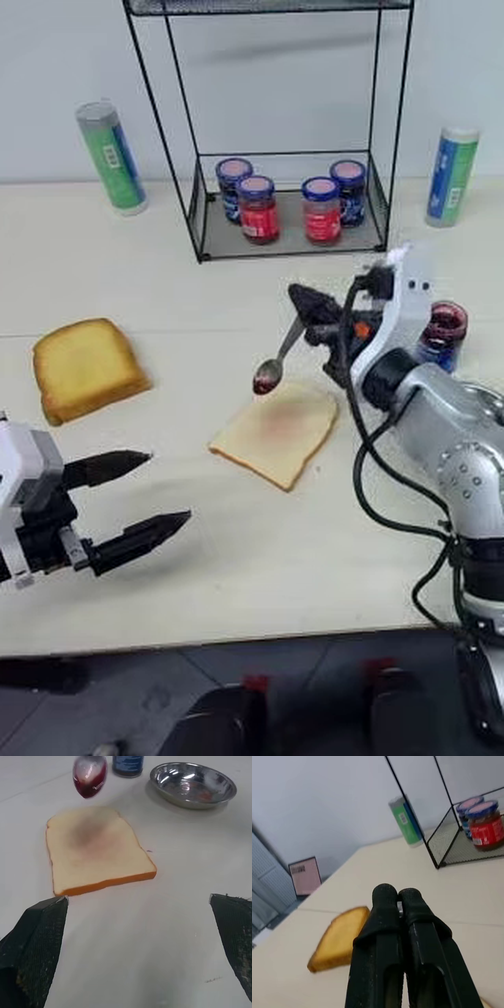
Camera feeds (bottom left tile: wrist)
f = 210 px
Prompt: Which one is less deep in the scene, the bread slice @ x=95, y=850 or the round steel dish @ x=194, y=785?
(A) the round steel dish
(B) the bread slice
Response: (B)

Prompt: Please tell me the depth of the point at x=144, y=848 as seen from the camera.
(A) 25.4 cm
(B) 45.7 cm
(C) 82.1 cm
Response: (A)

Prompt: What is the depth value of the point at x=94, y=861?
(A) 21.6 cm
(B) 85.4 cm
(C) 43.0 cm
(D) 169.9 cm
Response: (A)

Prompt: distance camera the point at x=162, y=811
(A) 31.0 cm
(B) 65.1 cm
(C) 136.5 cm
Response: (A)

